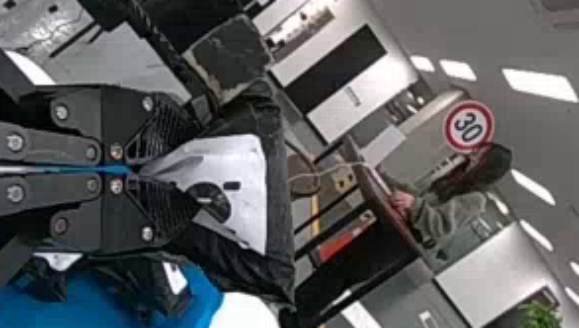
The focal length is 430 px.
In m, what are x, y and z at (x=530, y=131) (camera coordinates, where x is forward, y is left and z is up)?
(4.489, -2.668, 0.361)

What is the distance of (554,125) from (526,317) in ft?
13.48

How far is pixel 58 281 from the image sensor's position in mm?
384

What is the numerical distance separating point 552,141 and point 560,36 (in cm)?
149.1

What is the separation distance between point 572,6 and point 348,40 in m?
4.16

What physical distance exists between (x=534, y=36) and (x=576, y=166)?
1.56m

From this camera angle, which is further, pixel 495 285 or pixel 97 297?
pixel 495 285

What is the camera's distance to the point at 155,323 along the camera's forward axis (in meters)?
0.49

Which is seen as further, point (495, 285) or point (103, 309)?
point (495, 285)

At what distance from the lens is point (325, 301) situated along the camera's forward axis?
172.3 cm

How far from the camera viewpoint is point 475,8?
12.874ft

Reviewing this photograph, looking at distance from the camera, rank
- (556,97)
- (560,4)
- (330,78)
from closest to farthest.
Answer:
1. (560,4)
2. (556,97)
3. (330,78)

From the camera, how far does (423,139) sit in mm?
5799

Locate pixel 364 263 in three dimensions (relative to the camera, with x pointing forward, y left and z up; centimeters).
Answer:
(170.3, -30.4, -40.2)

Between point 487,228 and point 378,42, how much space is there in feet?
11.66

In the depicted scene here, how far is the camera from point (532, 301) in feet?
21.78

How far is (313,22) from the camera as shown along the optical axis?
6.51 meters

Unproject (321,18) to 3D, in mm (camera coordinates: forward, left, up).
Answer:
(6491, -492, 2201)

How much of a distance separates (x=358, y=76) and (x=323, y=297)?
5.39 m

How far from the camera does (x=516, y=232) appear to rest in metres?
6.79

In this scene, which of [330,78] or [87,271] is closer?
[87,271]

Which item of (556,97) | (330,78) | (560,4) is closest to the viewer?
(560,4)

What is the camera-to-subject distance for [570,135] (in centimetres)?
378.7
